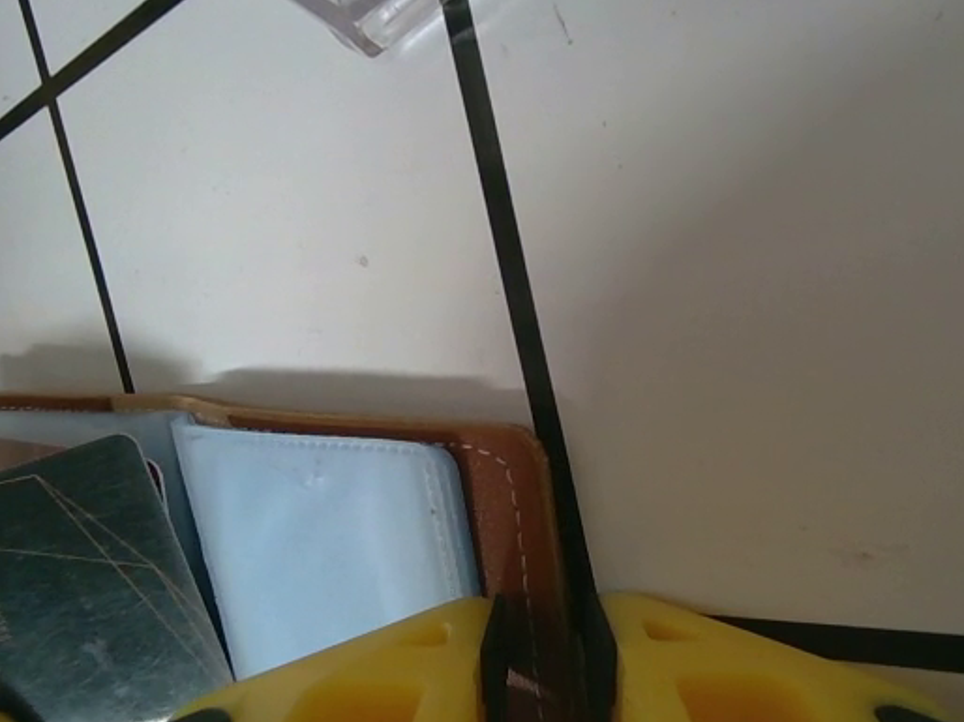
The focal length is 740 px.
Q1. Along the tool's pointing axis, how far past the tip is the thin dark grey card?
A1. 0.033 m

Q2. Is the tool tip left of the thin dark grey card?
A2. no

